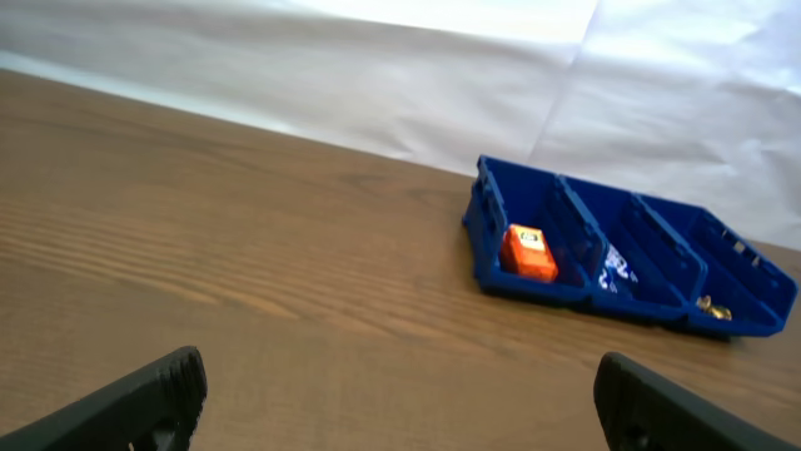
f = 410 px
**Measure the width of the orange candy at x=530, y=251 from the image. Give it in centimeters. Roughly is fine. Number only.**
5

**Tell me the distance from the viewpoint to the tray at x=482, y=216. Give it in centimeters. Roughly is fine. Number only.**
42

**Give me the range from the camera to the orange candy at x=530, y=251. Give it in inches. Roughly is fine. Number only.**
15

